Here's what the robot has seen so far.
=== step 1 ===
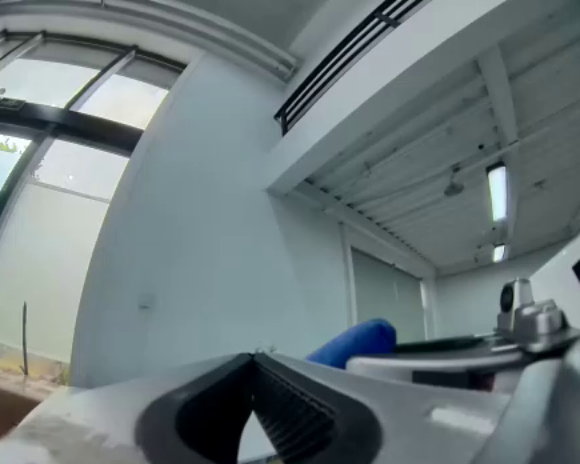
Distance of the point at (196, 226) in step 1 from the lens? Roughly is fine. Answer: Somewhere near 1.3 metres.
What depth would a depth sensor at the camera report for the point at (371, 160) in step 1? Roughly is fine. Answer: It's 1.8 metres away.
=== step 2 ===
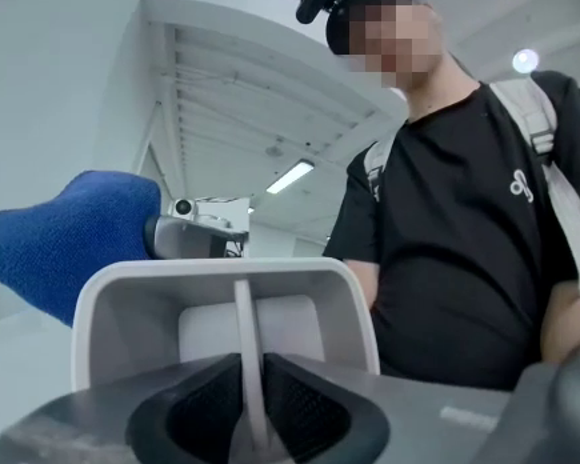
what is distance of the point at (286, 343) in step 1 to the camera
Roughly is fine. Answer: Depth: 1.4 metres.
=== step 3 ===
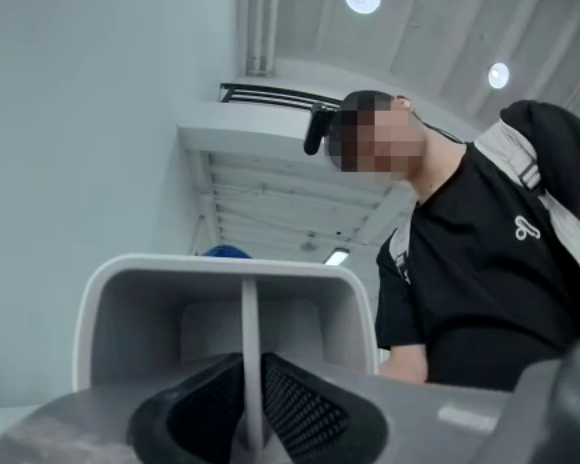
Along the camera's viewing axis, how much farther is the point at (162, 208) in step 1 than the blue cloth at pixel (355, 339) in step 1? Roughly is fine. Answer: Something like 1.0 metres.
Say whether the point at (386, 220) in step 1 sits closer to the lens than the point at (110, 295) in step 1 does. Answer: No.
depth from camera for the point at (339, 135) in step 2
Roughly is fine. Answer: About 2.1 metres from the camera.
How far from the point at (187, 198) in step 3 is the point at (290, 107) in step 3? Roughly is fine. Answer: It comes to 1.4 metres.
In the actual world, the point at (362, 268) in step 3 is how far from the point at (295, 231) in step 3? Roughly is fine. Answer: I'd say 1.3 metres.
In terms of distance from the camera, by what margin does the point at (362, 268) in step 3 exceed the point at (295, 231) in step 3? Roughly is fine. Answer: About 0.5 metres further away.
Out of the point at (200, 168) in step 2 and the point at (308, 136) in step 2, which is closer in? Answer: The point at (308, 136) in step 2 is nearer the lens.
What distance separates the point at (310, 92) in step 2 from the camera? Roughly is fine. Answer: Roughly 1.6 metres from the viewpoint.
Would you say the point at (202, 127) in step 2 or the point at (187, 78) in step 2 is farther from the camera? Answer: I'd go with the point at (202, 127) in step 2.
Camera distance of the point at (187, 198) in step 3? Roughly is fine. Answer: 1.6 metres or so.
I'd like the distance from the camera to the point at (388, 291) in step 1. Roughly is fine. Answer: Close to 3.1 metres.
